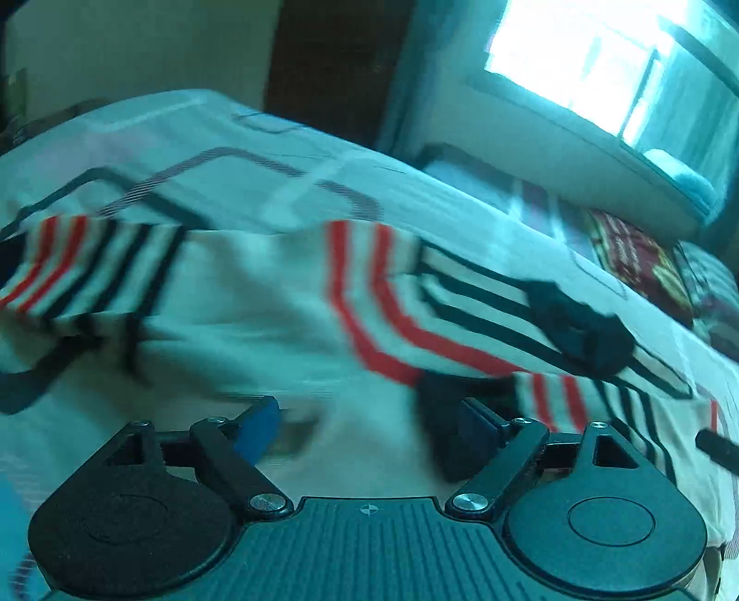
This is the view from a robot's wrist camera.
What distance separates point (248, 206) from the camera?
31.9 centimetres
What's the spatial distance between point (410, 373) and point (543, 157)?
184.2 centimetres
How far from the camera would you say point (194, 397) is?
16.2 centimetres
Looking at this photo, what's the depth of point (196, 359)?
16.7 centimetres
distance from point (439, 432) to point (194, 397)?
13.5 centimetres
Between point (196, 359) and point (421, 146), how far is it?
185.9 centimetres
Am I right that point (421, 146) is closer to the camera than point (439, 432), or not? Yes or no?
no
